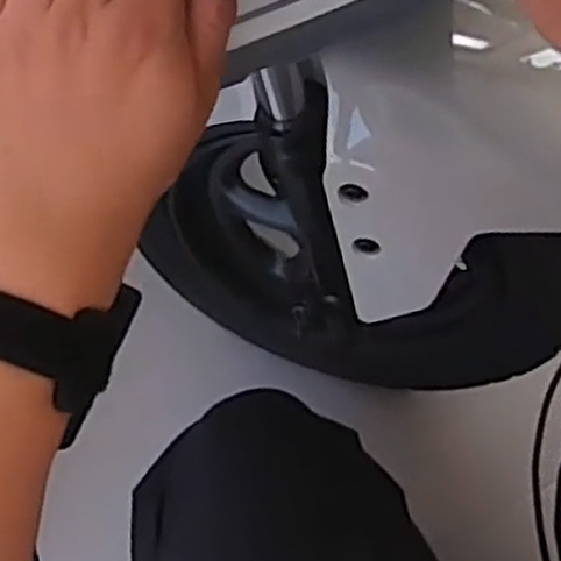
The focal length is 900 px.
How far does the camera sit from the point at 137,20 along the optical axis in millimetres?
295

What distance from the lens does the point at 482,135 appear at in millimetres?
555

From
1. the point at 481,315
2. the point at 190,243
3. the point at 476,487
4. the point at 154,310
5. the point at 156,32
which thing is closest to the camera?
the point at 156,32

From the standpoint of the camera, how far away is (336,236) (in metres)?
0.57

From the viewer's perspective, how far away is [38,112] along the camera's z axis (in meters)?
0.31

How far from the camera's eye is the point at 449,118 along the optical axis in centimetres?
55.0

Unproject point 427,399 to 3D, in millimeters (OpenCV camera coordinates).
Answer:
(138, 108, 866)

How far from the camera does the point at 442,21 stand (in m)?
0.55

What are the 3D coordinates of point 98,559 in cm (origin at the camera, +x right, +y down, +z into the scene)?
(-18.8, 28.2, 97.3)

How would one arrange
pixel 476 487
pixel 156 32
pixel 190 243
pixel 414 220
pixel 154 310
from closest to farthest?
pixel 156 32
pixel 414 220
pixel 190 243
pixel 476 487
pixel 154 310

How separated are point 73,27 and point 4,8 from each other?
25mm

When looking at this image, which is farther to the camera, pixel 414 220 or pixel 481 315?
pixel 481 315

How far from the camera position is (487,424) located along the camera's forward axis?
846mm

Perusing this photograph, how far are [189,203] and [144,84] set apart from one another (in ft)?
1.45

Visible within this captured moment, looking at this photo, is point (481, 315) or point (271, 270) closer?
point (481, 315)

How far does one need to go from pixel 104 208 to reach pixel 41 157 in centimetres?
2.9

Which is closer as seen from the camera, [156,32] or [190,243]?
[156,32]

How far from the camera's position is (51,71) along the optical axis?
0.30 m

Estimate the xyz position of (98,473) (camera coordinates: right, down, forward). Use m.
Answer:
(-0.193, 0.200, 0.987)

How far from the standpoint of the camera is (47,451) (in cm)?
31.8

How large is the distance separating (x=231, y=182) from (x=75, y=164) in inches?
16.73

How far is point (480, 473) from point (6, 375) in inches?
24.77

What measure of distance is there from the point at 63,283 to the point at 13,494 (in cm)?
7.0
